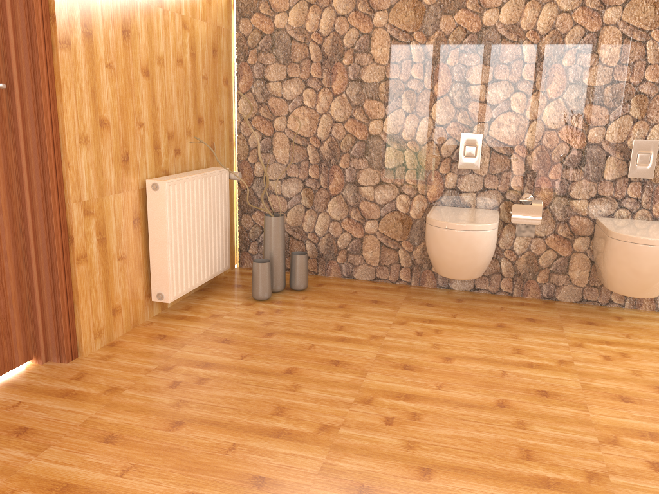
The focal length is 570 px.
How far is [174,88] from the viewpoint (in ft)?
9.47

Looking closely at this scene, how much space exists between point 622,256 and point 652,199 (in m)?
0.54

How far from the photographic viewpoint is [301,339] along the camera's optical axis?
8.69 ft

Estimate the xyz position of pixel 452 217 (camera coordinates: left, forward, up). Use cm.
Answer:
(-64, 297, 15)

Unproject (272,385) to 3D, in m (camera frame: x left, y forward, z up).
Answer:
(0.22, 2.21, -0.54)

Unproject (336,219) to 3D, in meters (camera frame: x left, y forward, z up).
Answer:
(-0.05, 3.52, 0.17)

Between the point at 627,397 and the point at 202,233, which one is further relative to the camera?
the point at 202,233

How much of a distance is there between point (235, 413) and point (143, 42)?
1.72 m

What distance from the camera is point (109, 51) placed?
2.39 meters

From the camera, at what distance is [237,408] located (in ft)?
6.67

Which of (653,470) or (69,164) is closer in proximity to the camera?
(653,470)

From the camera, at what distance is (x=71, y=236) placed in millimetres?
2282

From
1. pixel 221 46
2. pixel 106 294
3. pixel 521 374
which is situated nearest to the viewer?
pixel 521 374

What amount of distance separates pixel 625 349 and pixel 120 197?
2.41 meters

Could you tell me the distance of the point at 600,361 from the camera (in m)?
2.50

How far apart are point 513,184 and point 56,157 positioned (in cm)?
230

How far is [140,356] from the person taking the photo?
7.99 ft

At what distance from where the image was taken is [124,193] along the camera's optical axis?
2571mm

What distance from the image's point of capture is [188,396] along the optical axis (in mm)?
2109

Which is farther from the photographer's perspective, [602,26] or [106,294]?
[602,26]

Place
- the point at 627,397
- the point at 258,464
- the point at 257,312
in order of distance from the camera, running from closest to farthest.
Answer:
the point at 258,464 → the point at 627,397 → the point at 257,312

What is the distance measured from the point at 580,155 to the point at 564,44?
586mm

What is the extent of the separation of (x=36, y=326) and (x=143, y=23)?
4.62 feet
